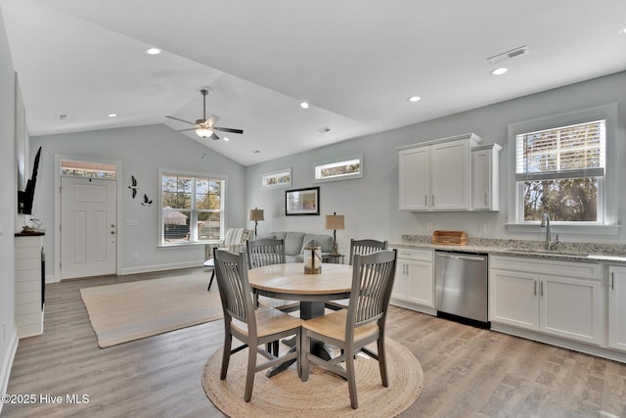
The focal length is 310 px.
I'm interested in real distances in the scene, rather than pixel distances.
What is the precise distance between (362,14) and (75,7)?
2.00 m

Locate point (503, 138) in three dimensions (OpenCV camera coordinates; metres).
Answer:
(2.34, -0.87, 3.76)

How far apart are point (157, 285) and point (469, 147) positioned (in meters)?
5.31

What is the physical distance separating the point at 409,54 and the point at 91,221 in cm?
635

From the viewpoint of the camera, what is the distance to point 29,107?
404 cm

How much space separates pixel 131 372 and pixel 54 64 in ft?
9.85

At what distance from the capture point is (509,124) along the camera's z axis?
370cm

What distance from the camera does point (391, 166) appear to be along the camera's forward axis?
16.2 ft

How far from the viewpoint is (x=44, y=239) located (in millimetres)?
5477

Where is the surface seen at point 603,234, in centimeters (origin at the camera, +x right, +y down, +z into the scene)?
(290, 25, 306)

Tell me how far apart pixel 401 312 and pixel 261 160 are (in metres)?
5.09

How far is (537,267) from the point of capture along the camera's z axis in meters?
3.03

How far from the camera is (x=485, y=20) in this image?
2188 millimetres

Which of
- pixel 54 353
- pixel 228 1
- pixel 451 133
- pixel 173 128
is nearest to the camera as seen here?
pixel 228 1

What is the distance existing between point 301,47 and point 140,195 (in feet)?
18.0

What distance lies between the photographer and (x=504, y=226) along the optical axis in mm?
3730

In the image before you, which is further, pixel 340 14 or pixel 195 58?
pixel 195 58

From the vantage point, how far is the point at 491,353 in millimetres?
2793

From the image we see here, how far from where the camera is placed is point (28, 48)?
2.69 m

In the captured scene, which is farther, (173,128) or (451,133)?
(173,128)

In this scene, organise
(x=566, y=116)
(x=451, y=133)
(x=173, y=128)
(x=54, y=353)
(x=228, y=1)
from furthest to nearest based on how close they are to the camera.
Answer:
(x=173, y=128) → (x=451, y=133) → (x=566, y=116) → (x=54, y=353) → (x=228, y=1)

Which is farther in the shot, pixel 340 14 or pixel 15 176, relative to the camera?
pixel 15 176

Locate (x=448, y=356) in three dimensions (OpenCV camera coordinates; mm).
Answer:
(1202, 1310, 2717)
